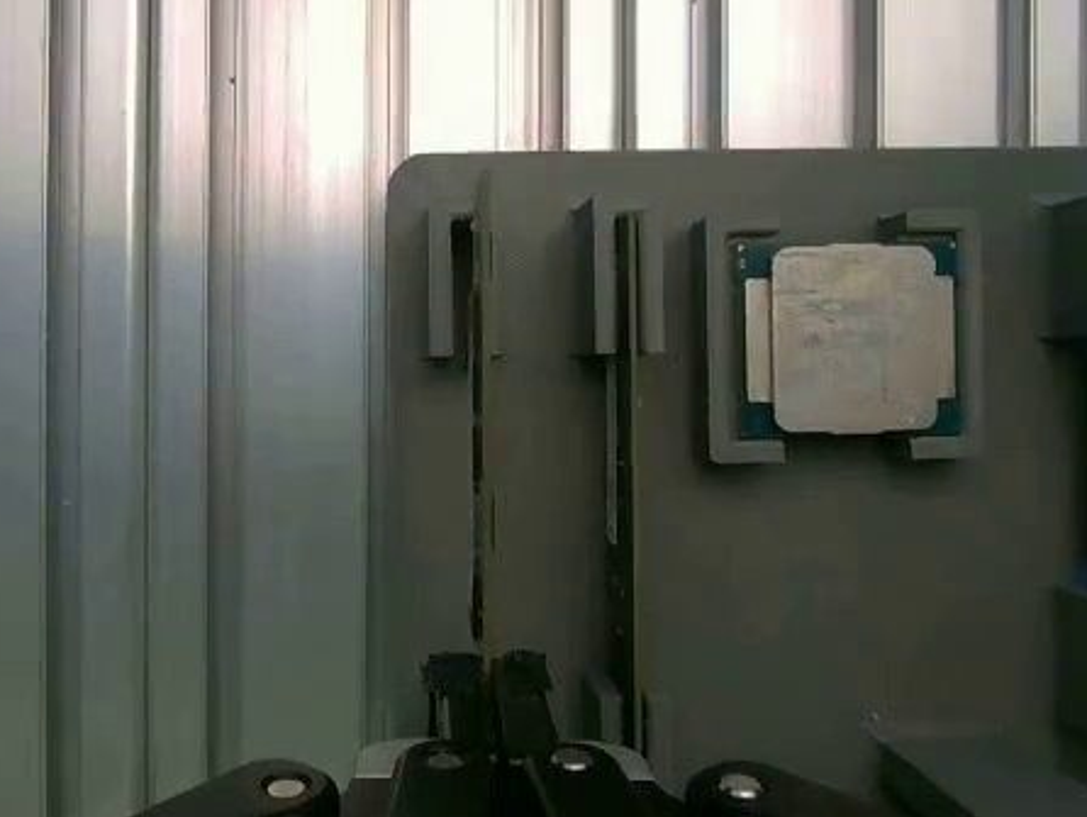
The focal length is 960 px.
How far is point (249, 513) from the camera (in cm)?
23.7
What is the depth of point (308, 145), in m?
0.239
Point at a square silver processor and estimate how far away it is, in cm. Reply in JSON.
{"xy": [859, 325], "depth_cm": 21.8}
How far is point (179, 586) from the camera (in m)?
0.236
